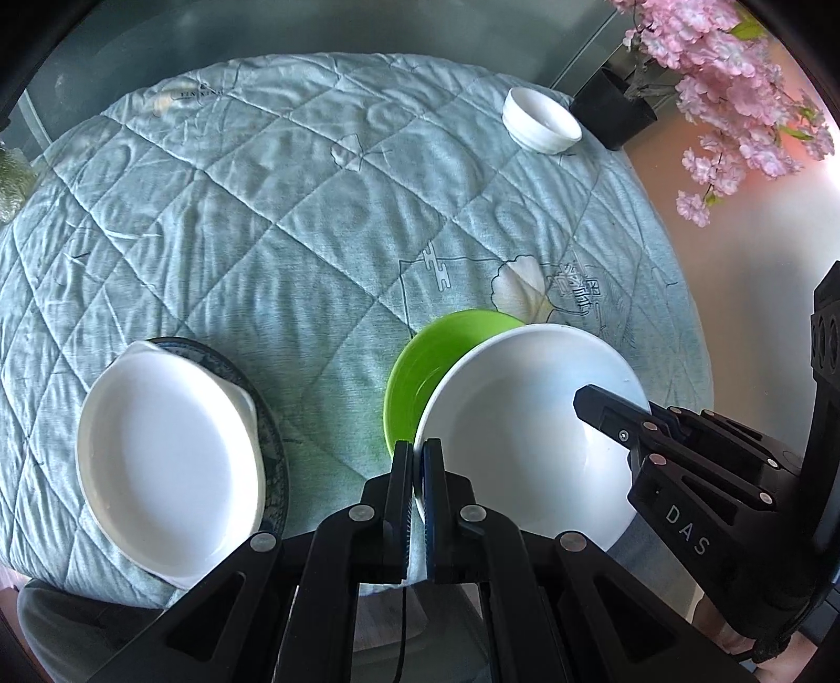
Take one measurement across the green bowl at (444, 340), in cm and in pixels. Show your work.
Physical size ≈ 9.1 cm
Opposite edges: (383, 421), (488, 310)
Apparent size = √((488 - 383)² + (421 - 310)²) = 153 px
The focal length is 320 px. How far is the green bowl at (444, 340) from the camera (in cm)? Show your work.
Depth = focal length × physical size / apparent size = 320 × 9.1 / 153 = 19.0 cm
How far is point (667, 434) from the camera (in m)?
0.105
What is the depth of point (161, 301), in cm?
18.3
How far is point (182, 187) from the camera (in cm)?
19.8
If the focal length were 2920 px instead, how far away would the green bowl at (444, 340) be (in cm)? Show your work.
Depth = focal length × physical size / apparent size = 2920 × 9.1 / 153 = 173.7 cm
